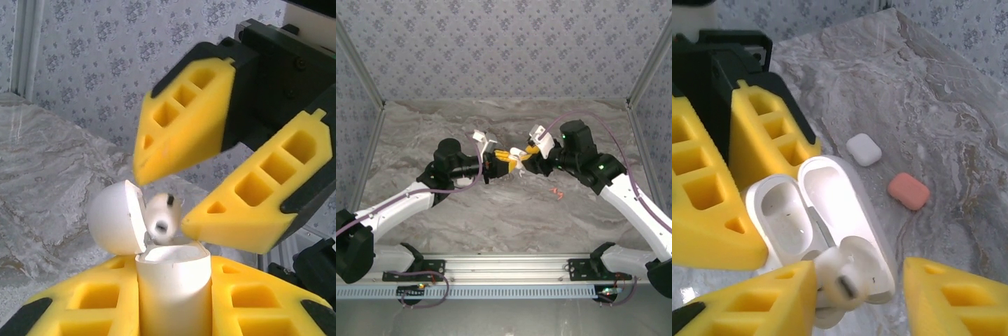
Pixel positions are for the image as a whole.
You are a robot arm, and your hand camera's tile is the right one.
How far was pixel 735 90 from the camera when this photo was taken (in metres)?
0.110

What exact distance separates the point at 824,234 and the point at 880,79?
52.7 centimetres

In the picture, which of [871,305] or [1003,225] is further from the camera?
[1003,225]

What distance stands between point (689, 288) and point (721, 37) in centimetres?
34.3

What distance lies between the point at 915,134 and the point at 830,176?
42.3 centimetres

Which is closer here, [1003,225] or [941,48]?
[1003,225]

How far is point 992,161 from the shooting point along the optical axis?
1.473 feet

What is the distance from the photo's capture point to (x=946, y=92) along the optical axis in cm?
54.8

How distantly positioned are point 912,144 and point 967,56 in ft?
1.033

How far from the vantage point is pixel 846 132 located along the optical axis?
0.496 meters

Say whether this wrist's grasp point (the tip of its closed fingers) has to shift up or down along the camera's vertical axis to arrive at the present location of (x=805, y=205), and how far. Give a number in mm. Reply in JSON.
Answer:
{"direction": "up", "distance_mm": 22}

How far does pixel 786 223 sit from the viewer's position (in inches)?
3.91

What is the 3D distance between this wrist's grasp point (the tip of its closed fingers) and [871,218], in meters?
0.018

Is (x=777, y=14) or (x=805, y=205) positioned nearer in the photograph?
(x=805, y=205)

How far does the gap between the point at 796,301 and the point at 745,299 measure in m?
0.014

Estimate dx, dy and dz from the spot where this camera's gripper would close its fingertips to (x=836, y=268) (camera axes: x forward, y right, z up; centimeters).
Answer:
(0.0, -0.8, 0.1)

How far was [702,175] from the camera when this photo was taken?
91 millimetres

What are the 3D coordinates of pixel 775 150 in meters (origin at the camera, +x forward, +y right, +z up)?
(0.110, -0.025, 0.007)

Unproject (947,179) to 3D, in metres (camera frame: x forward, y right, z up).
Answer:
(0.433, 0.174, -0.019)

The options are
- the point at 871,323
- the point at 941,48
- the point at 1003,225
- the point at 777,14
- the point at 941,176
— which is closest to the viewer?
the point at 871,323

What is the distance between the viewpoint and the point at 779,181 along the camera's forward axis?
0.319ft

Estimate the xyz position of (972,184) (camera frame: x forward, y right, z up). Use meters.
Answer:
(0.426, 0.213, -0.027)

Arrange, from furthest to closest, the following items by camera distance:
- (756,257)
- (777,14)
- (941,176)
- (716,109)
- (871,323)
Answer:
1. (777,14)
2. (941,176)
3. (871,323)
4. (716,109)
5. (756,257)

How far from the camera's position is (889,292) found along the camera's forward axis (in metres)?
0.096

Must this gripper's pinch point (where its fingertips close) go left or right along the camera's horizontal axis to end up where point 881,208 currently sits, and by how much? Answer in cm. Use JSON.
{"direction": "right", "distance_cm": 5.6}

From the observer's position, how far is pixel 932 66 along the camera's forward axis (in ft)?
1.956

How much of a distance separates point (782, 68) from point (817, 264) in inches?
22.93
